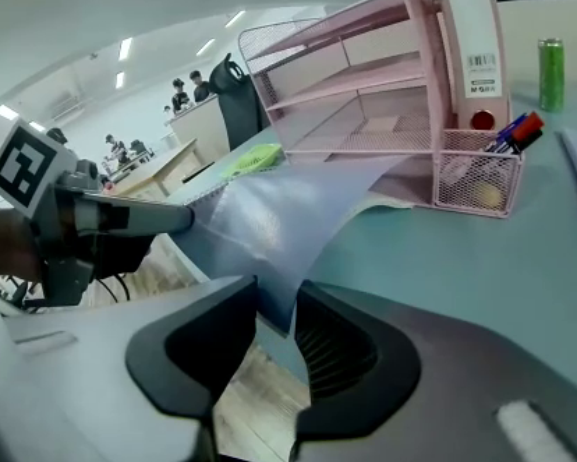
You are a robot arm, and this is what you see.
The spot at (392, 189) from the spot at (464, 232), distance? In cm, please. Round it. 12
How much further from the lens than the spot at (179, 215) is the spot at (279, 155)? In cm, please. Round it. 33
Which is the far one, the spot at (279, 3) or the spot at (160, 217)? spot at (279, 3)
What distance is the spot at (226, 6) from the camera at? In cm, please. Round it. 178
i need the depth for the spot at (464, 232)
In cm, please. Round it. 20
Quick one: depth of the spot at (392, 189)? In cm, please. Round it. 29
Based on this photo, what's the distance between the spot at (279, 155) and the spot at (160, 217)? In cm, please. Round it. 40
